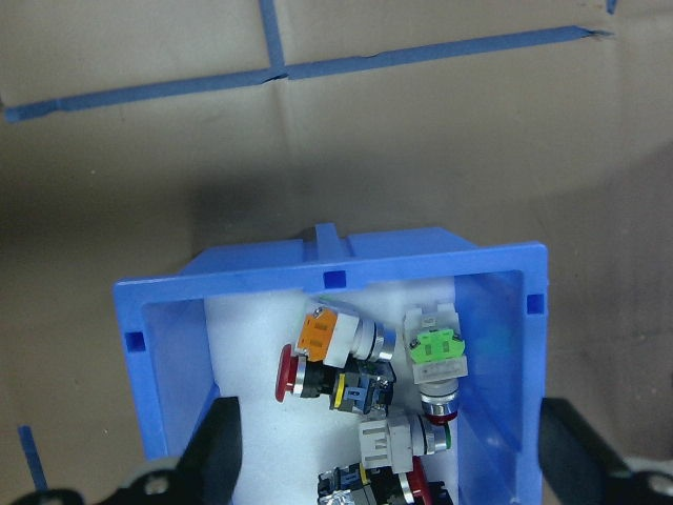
Operator: Is the spot at (48, 387) more than 20 cm from where the picture was taken?
Robot: Yes.
Operator: How much is the distance from the spot at (51, 334) to the spot at (638, 96) (centimeters)? Number only.
Robot: 46.9
Operator: distance from camera to the spot at (500, 204) (centimeters)? Number only.
Robot: 36.6
Operator: What's the distance from my viewpoint to the spot at (521, 149) (centimeters)? Number only.
Robot: 35.9
Operator: How far from the camera would you say the spot at (51, 334) is (centimeters)? Number only.
Robot: 36.2
